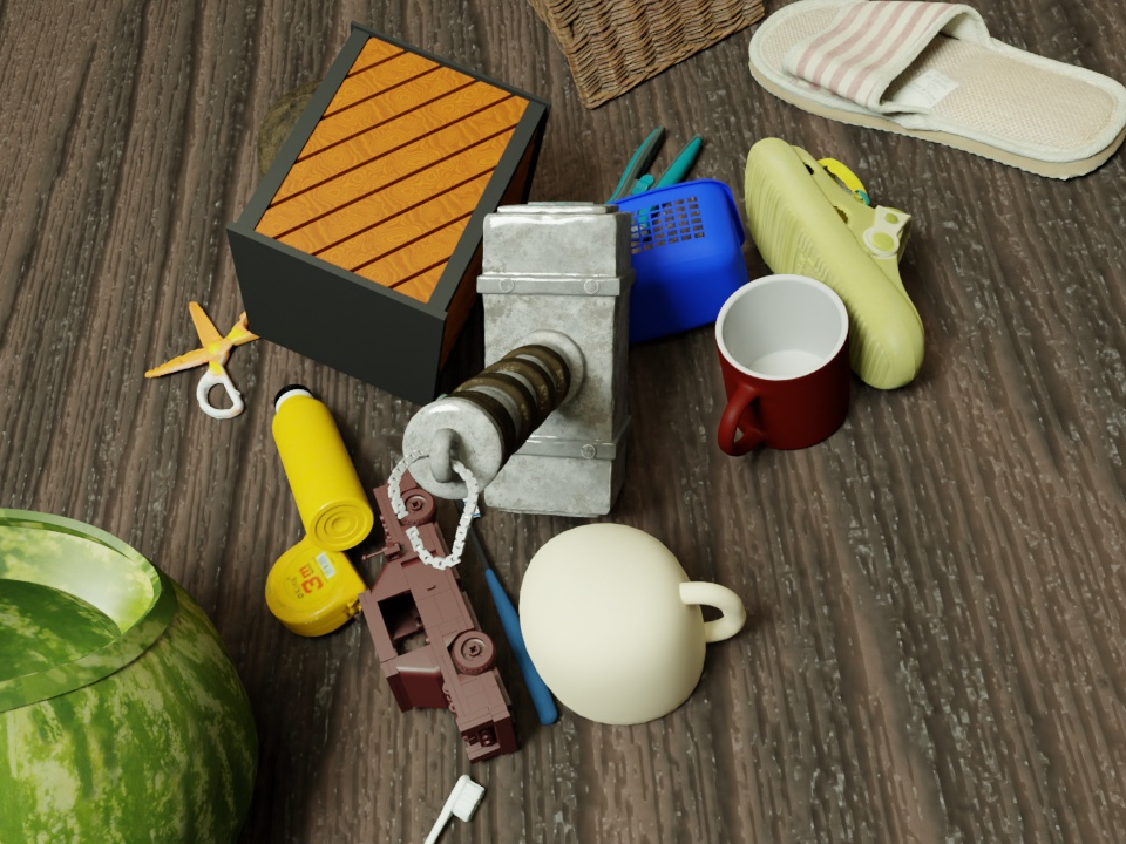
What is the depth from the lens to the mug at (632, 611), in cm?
58.2
